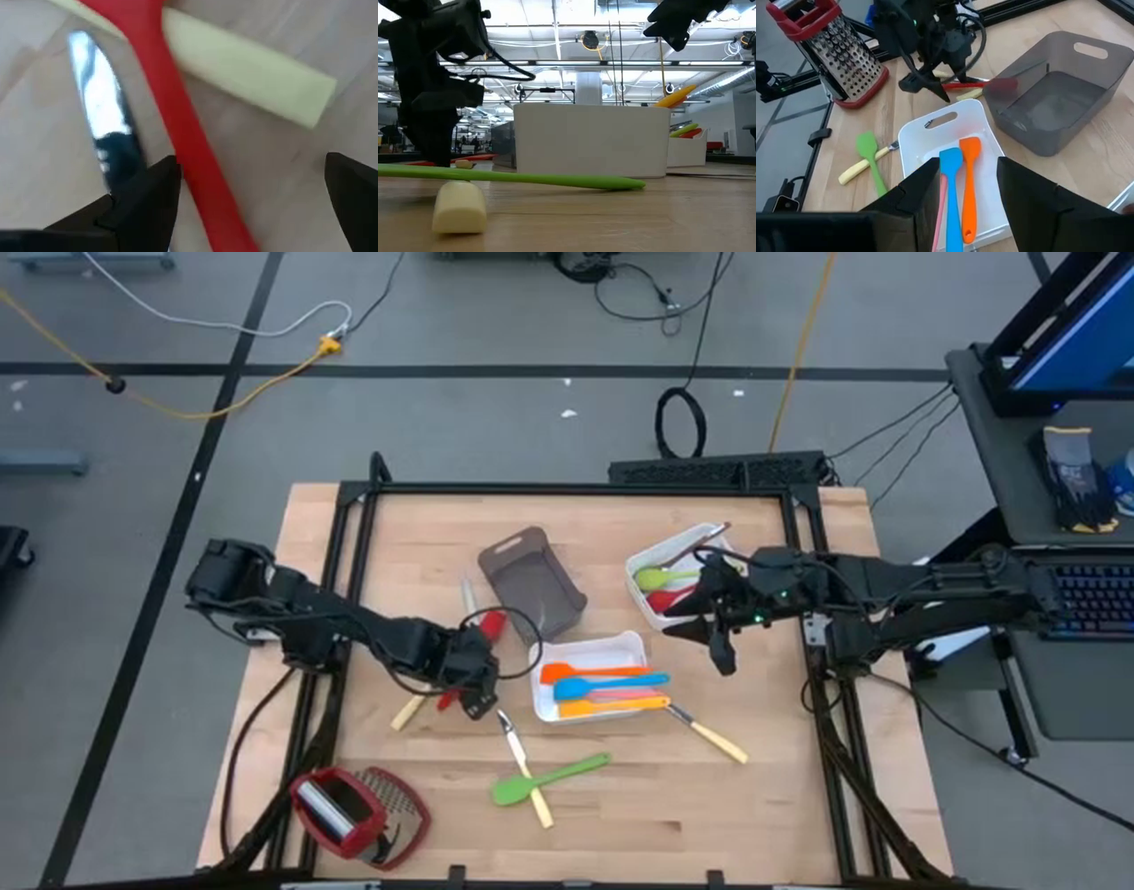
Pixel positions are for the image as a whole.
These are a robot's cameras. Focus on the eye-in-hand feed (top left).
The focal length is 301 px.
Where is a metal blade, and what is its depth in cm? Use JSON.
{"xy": [101, 118], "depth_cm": 11.1}
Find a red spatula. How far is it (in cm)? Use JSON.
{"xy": [160, 81], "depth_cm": 10.5}
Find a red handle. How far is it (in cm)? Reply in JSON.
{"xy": [202, 192], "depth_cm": 11.1}
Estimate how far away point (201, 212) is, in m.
0.11
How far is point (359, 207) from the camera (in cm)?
8.2
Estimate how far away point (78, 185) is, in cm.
11.7
